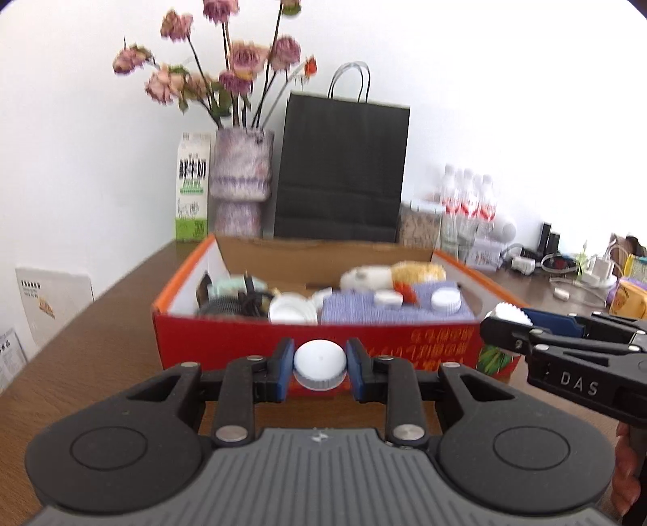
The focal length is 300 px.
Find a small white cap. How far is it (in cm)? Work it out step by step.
Position in the image: (320, 363)
Endpoints: (320, 339), (320, 391)
Size in pixels = 391 - 339 = 52 px
True size ≈ 2.3 cm
Distance from the camera = focal length * true size / size in pixels = 300 * 2.3 / 52 = 13.3 cm
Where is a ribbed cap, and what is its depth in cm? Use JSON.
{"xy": [510, 314], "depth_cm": 18.0}
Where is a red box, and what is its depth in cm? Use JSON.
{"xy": [227, 340], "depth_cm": 18.9}
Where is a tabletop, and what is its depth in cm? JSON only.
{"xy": [93, 344], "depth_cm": 23.4}
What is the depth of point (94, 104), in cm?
55.8
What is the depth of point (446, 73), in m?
0.614
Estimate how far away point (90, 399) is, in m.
0.170
